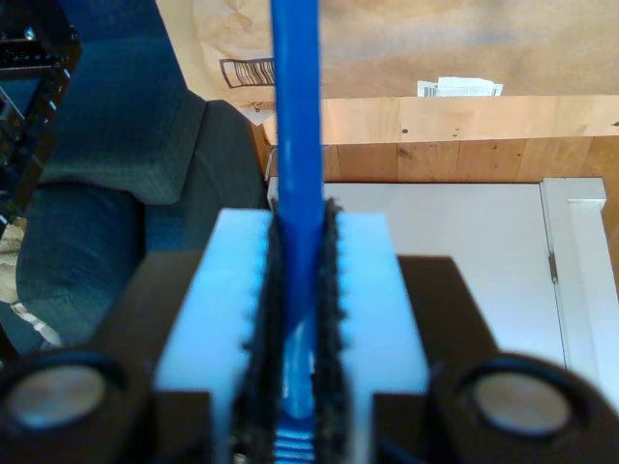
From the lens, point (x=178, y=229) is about 1.2 meters away.
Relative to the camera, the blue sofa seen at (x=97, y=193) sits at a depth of 1.1 meters.
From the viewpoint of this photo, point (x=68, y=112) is 1.2 meters away.
